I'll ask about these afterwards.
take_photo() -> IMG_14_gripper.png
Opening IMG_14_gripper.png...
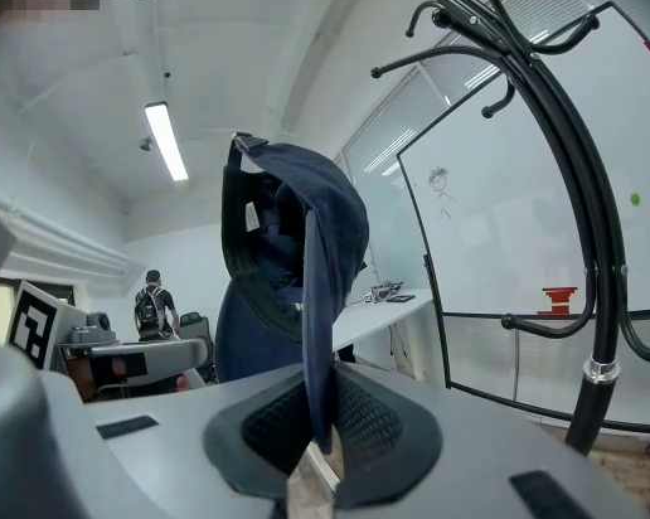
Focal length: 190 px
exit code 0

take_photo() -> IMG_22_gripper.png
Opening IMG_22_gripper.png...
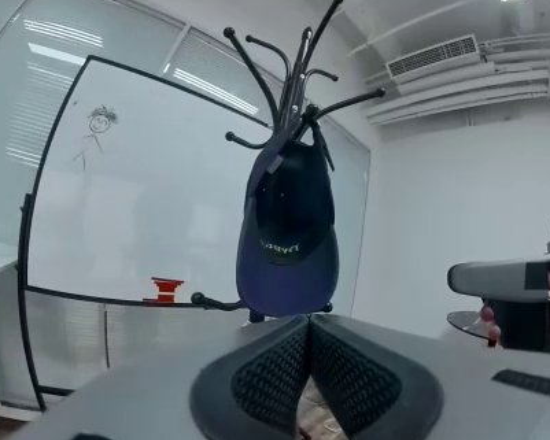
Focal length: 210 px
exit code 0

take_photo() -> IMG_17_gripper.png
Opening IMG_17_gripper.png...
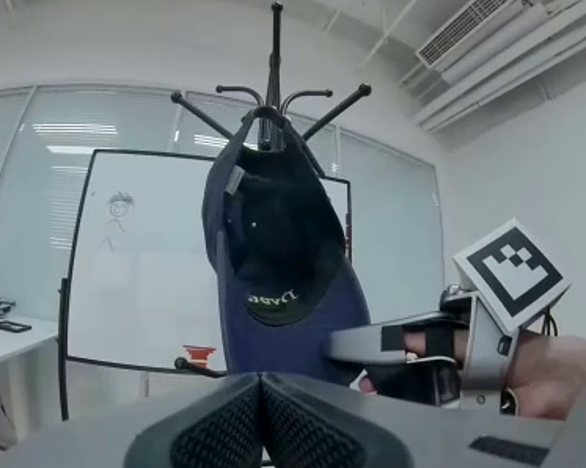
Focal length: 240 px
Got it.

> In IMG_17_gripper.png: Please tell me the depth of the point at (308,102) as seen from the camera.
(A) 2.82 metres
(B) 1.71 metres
B
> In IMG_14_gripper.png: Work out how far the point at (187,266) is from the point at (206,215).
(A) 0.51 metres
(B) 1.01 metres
B
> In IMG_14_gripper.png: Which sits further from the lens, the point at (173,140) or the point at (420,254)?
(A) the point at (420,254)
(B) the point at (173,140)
B
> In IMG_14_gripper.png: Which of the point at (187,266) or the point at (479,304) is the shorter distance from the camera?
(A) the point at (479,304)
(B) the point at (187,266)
A
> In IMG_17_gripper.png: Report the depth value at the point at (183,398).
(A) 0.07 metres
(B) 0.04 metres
A
